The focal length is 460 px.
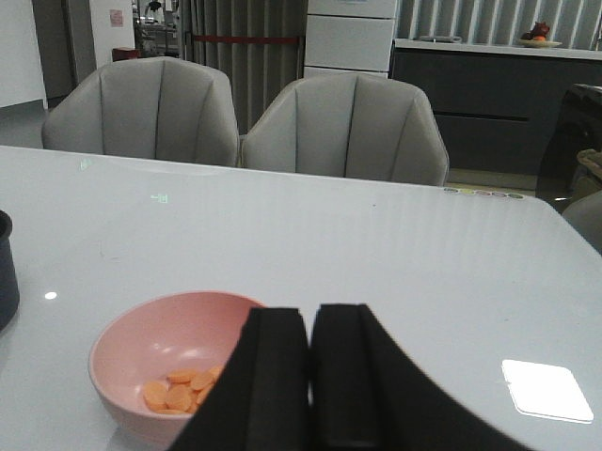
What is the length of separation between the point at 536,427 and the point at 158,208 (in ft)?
1.828

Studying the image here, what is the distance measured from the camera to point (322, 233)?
0.649 metres

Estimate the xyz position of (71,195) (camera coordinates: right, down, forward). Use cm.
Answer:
(-35.7, -3.0, 73.5)

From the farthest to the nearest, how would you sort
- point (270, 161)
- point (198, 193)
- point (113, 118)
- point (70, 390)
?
1. point (113, 118)
2. point (270, 161)
3. point (198, 193)
4. point (70, 390)

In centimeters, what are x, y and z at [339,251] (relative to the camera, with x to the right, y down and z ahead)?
(5.3, 4.8, 59.8)

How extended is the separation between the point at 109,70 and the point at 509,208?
99.6cm

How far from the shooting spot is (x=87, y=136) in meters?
1.176

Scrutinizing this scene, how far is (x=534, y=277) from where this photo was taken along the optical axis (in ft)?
1.848

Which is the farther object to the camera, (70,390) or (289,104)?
(289,104)

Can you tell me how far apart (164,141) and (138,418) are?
103.3 cm

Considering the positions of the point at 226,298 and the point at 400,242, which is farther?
the point at 400,242

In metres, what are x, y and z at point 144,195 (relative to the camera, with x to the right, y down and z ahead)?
(-0.249, -0.030, 0.751)

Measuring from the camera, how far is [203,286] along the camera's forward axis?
503mm

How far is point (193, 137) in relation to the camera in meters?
1.178

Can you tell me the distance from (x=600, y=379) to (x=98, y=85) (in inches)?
47.05

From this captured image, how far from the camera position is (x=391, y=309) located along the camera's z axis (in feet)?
1.573

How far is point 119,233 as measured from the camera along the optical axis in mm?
615

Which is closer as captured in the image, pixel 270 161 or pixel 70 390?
pixel 70 390

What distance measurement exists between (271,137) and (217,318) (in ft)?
2.540

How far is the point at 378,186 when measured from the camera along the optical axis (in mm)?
856

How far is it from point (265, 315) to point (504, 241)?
62.8cm

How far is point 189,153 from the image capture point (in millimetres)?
1189

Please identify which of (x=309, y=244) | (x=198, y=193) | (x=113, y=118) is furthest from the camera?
(x=113, y=118)
